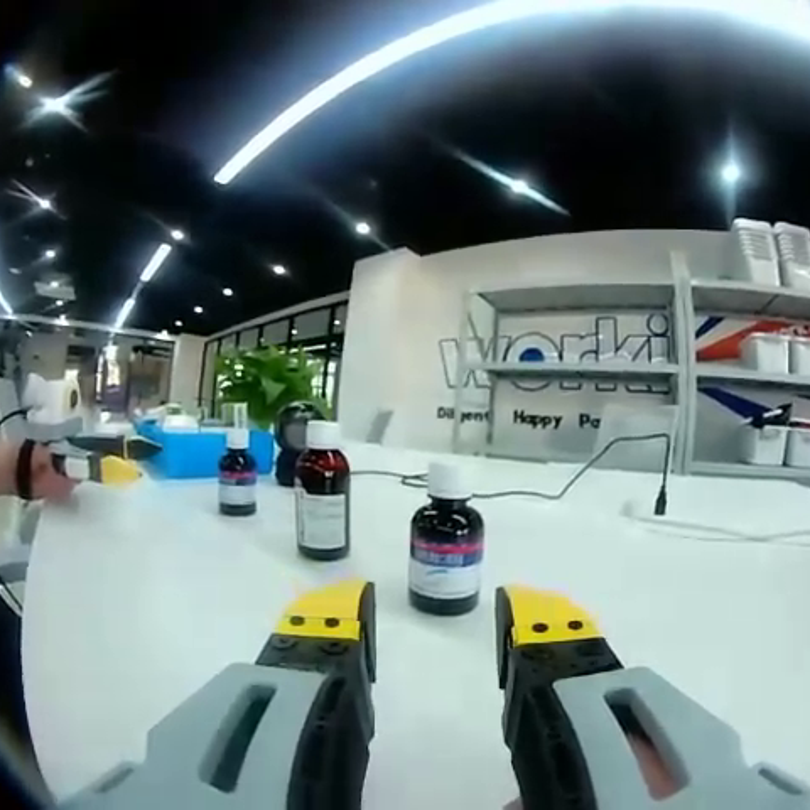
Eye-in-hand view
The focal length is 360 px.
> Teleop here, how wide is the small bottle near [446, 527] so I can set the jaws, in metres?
Around 0.043 metres
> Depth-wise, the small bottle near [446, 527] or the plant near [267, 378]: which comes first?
The small bottle
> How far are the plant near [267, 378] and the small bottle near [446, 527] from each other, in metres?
Around 0.789 metres
